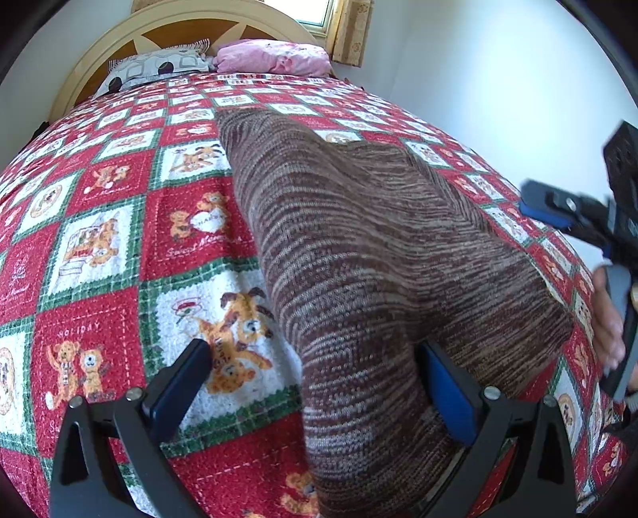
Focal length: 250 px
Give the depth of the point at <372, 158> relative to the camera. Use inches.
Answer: It's 7.9 inches away.
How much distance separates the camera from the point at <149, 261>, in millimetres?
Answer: Its depth is about 125 millimetres.
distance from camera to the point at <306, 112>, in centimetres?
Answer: Roughly 38.2 centimetres.
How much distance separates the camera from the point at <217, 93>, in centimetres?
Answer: It's 44.3 centimetres away.
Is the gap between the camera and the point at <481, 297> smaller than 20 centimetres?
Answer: yes
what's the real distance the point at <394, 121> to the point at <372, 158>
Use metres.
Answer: Approximately 0.431 metres.
